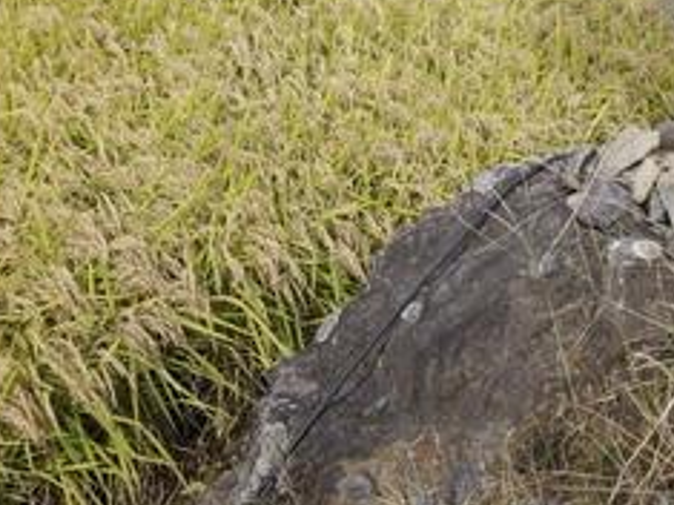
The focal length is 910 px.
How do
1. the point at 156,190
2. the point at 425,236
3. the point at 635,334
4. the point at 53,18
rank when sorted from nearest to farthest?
1. the point at 635,334
2. the point at 425,236
3. the point at 156,190
4. the point at 53,18

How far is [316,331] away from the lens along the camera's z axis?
7.19ft

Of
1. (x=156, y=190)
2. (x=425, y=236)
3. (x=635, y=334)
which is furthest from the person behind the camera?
(x=156, y=190)

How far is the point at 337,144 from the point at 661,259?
1090 millimetres

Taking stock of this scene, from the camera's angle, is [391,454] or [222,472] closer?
[391,454]

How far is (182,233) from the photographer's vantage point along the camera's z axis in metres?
2.30

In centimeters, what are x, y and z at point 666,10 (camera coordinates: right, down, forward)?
(99, -73, 259)

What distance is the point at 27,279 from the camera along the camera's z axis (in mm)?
2189

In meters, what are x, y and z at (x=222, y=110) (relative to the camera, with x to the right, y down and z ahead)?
(-0.32, -0.43, 2.83)

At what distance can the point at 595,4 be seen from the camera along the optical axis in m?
3.36

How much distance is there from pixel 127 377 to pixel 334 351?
0.45m

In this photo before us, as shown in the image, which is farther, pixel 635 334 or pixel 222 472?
pixel 222 472

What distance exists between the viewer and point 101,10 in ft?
11.6

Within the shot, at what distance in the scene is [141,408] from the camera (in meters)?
2.20

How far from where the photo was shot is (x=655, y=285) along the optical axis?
1718 mm

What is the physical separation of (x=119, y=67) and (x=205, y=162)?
625 millimetres

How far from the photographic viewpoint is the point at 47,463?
2045 mm

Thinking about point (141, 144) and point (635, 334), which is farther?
point (141, 144)

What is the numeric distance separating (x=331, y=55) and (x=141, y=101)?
24.7 inches

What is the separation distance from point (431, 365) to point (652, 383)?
0.49 metres

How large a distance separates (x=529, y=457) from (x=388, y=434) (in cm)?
32

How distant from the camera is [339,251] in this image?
90.4 inches

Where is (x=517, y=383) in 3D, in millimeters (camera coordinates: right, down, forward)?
(345, 247, 1732)
